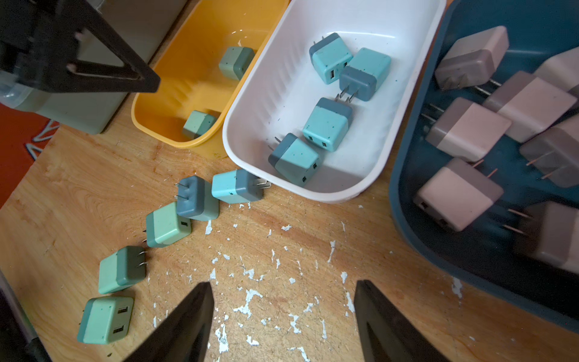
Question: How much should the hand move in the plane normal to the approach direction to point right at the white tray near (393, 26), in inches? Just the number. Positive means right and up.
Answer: (5.3, 5.1)

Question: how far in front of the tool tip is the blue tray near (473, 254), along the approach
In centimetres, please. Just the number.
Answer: 6.3

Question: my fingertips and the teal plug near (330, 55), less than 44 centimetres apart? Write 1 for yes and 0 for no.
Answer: 1

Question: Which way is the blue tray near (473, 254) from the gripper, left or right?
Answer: right

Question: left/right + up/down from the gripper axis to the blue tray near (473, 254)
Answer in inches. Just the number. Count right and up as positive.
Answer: (6.2, -1.7)

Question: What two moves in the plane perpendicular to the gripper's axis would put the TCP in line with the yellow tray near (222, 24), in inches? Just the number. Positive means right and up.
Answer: (-4.3, 5.9)

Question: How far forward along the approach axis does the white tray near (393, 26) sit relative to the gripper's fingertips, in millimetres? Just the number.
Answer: 243

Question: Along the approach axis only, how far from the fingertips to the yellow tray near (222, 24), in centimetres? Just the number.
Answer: 36.1

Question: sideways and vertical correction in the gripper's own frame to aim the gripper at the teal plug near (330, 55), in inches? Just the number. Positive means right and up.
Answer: (2.2, 3.9)

